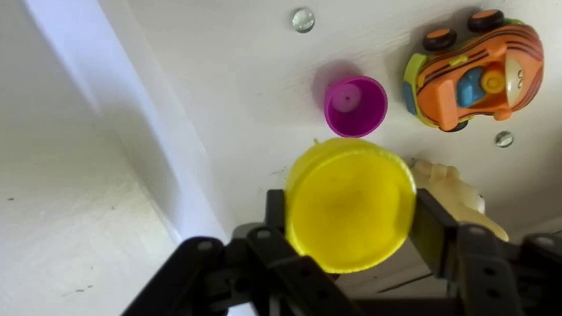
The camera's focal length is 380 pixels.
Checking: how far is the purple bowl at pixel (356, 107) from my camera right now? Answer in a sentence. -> The depth is 38.6 cm.
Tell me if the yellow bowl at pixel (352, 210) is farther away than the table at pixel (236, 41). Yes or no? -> no
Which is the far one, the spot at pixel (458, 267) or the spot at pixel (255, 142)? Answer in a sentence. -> The spot at pixel (255, 142) is further.
